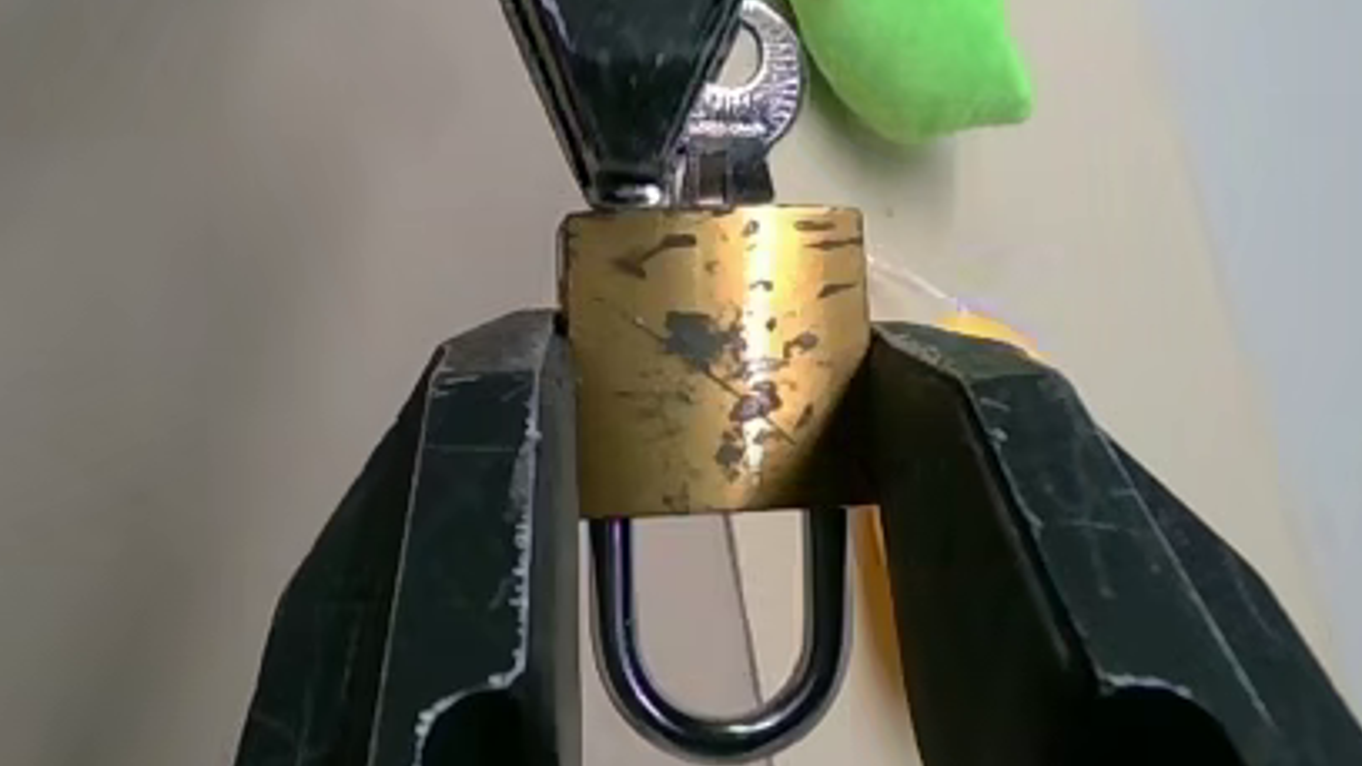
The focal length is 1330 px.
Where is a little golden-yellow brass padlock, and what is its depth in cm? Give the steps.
Pixel: (721, 329)
Edges: (710, 212), (727, 509)
Apparent size = sqrt((727 - 710)**2 + (509 - 212)**2) = 297 px
Real size ~ 2.4 cm
Distance = focal length * real size / apparent size = 1330 * 2.4 / 297 = 10.7 cm
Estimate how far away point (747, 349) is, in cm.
10.4
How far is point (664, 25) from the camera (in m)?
0.105
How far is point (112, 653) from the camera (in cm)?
17.6
